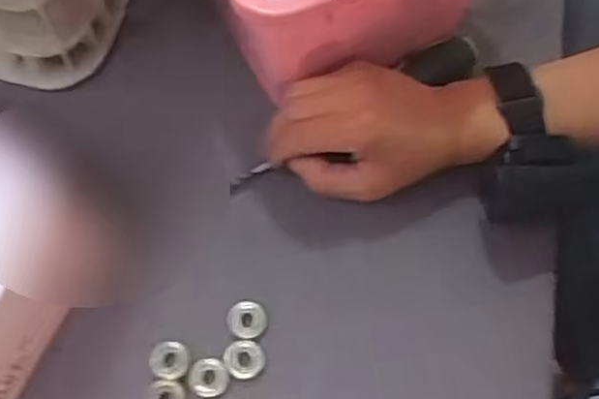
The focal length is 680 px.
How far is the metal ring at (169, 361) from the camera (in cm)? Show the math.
Edges: (148, 360), (190, 360)
Actual size ~ 2.4 cm
Size in the image = 190 - 148 = 42 px
Distance = focal length * actual size / size in the image = 680 * 2.4 / 42 = 38.9 cm
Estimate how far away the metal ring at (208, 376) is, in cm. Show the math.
Edges: (187, 378), (229, 378)
Actual size ~ 2.4 cm
Size in the image = 229 - 187 = 42 px
Distance = focal length * actual size / size in the image = 680 * 2.4 / 42 = 38.9 cm
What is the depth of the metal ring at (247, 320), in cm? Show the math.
Edges: (226, 320), (268, 321)
Actual size ~ 2.5 cm
Size in the image = sqrt((268 - 226)**2 + (321 - 320)**2) = 42 px
Distance = focal length * actual size / size in the image = 680 * 2.5 / 42 = 40.5 cm
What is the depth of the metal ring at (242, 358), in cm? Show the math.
Edges: (223, 360), (266, 360)
Actual size ~ 2.5 cm
Size in the image = 266 - 223 = 43 px
Distance = focal length * actual size / size in the image = 680 * 2.5 / 43 = 39.5 cm
